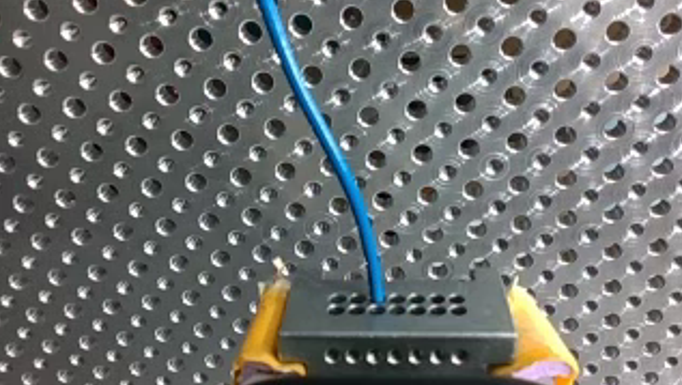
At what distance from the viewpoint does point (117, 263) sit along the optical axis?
12.35 inches

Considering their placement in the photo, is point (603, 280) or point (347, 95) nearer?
point (347, 95)

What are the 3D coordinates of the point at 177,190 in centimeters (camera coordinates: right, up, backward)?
(-7.2, 0.1, -29.4)

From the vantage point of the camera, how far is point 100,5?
260 millimetres

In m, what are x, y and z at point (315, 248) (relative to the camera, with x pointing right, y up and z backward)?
(-0.012, -0.026, -0.301)

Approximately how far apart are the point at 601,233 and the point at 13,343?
29.5 cm

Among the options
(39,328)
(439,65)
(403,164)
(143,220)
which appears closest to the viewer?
(439,65)

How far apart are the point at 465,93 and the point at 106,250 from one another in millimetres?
182

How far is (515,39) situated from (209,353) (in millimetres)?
213

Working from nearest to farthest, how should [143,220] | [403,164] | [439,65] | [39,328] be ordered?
[439,65], [403,164], [143,220], [39,328]

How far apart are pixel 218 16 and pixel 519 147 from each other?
13.3 cm

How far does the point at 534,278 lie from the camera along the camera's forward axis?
29.9cm

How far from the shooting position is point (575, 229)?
28.5cm

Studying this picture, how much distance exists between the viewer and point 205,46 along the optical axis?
26.6cm

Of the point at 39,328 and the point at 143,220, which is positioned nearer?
the point at 143,220

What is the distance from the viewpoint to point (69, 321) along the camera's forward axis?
13.08 inches

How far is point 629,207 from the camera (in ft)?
0.913

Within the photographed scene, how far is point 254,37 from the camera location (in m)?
0.265

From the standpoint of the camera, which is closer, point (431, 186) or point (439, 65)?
point (439, 65)

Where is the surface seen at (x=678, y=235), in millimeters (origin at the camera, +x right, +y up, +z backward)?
(152, -19, -282)

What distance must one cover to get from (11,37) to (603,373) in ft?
1.014

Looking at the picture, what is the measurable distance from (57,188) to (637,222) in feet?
0.850

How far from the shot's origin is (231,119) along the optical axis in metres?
0.276
